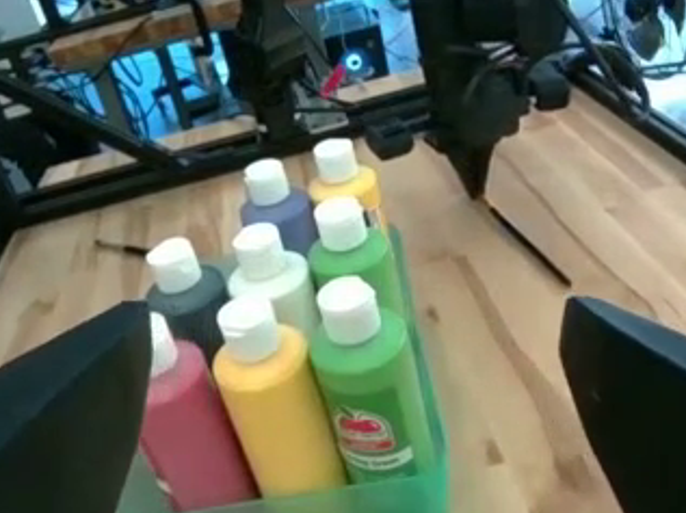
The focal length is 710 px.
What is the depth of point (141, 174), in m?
0.908
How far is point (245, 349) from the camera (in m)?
0.338
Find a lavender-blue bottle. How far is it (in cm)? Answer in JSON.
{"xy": [280, 202], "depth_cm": 47.6}
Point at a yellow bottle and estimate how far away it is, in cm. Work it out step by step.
Location: (265, 379)
Endpoints: (241, 440), (325, 416)
Size in the image = √((325 − 241)² + (440 − 416)²) = 87 px
Physical size ≈ 4.4 cm
Distance = focal length × physical size ÷ size in the image = 710 × 4.4 ÷ 87 = 35.9 cm
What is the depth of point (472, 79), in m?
0.589
